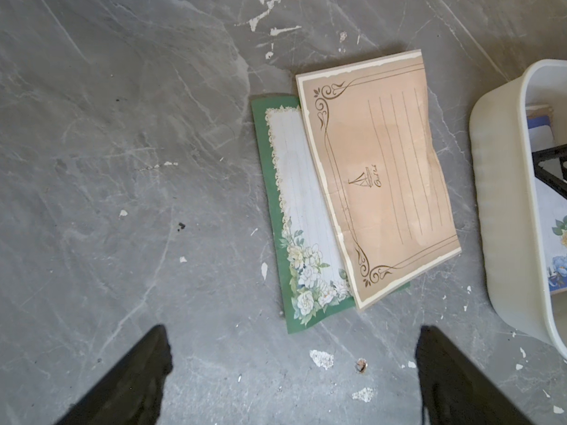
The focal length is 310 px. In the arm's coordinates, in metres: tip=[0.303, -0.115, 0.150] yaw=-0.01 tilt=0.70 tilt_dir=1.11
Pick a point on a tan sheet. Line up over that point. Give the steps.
Tan sheet: at (366, 120)
Where the gripper would land: (223, 270)
Offset right in the image ≈ 0.118 m
Offset up in the image ≈ 0.113 m
Image right, in the arm's axes = (cos(yaw), sin(yaw)) = (cos(-0.01), sin(-0.01)) = (1.000, -0.010)
Image up, in the arm's axes = (-sin(yaw), cos(yaw)) = (0.010, 1.000)
Move = offset right × image right + offset up × image up = 0.118 × (1.000, -0.010) + 0.113 × (0.010, 1.000) = (0.119, 0.112) m
Target = tip + move = (0.303, -0.115) + (0.119, 0.112) = (0.422, -0.003) m
Length of the move = √(0.119² + 0.112²) = 0.163 m
Already lined up (within 0.02 m)? 0.163 ≥ 0.02, so no
